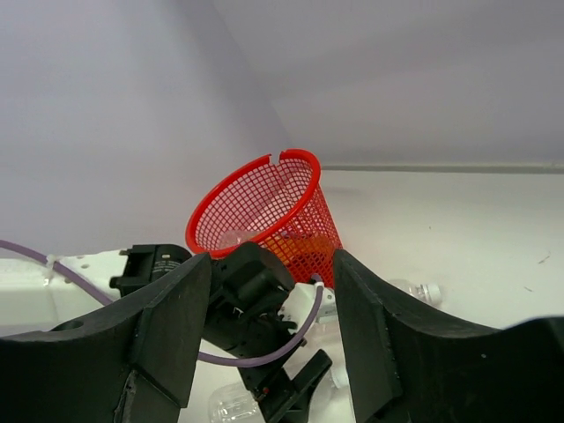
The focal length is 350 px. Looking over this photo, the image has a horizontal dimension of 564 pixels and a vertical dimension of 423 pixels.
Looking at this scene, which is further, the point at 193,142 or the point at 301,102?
the point at 301,102

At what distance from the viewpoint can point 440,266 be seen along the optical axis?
0.555 meters

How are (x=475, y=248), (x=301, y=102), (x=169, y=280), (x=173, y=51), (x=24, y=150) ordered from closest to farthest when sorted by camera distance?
(x=169, y=280), (x=475, y=248), (x=24, y=150), (x=173, y=51), (x=301, y=102)

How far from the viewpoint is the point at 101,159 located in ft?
2.312

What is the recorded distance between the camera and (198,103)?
2.723ft

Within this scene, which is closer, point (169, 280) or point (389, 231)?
point (169, 280)

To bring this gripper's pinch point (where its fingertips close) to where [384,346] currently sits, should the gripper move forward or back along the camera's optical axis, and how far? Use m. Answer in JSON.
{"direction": "back", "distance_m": 0.074}

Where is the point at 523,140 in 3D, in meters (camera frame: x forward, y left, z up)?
(0.613, -0.428, 0.131)

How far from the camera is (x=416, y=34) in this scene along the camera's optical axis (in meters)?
0.602

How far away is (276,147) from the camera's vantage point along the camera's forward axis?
1.002 meters

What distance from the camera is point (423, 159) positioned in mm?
785

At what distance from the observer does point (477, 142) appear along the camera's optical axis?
673mm

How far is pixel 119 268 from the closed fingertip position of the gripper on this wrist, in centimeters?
24.2

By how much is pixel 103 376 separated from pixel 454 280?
0.552 meters

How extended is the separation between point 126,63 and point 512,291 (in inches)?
31.50

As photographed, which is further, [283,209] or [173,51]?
[173,51]

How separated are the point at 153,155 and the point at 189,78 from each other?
0.202 meters

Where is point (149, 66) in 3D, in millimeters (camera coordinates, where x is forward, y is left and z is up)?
(745, 289, 318)

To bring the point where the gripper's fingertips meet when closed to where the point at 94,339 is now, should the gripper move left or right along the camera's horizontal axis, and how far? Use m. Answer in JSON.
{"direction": "left", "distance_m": 0.028}

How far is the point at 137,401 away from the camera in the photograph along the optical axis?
7.5 cm

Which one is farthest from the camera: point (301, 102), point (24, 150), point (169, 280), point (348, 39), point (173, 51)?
point (301, 102)

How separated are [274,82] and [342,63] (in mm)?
229

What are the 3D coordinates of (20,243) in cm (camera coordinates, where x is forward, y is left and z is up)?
(63.0, 48.1, -5.4)

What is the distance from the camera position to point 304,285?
1.421 feet

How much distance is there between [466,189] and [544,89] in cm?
19.8

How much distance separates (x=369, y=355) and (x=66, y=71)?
76.7 cm

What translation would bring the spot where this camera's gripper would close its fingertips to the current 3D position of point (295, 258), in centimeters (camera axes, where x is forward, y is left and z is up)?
(38.5, -2.4, -4.9)
